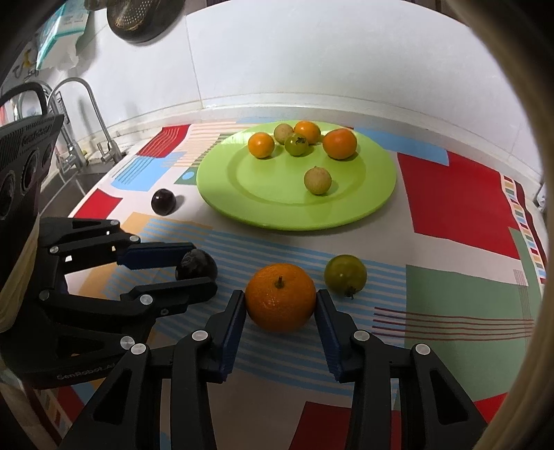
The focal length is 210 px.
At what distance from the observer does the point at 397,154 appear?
0.25 m

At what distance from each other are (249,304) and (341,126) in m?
0.27

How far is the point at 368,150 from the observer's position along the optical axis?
0.743ft

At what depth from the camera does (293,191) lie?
0.20 metres

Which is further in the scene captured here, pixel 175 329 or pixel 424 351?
pixel 175 329

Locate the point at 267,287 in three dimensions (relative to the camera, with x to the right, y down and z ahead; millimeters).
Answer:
(-6, 25, 106)

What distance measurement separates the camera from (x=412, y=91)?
0.21 m

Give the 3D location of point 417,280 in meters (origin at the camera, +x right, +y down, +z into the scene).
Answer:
(0.106, 0.032, 0.137)

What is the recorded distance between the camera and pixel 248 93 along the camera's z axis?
0.29 metres

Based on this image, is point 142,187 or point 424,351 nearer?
point 424,351

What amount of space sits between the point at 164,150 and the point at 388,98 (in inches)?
14.78

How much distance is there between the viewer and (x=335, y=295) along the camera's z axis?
0.14m

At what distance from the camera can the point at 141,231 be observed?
192 millimetres

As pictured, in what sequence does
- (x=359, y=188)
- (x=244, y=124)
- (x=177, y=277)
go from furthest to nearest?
(x=244, y=124) > (x=359, y=188) > (x=177, y=277)

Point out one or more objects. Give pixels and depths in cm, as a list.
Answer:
- tap (113, 152): 34.0 cm
- dark plum (163, 201): 19.2 cm
- large orange (280, 296): 10.3 cm
- dark wrinkled fruit (197, 265): 12.6 cm
- green tomato (345, 276): 12.3 cm
- green plate (346, 211): 16.4 cm

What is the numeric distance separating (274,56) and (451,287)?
35.8cm

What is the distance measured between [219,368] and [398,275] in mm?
137

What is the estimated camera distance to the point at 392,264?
0.486 feet
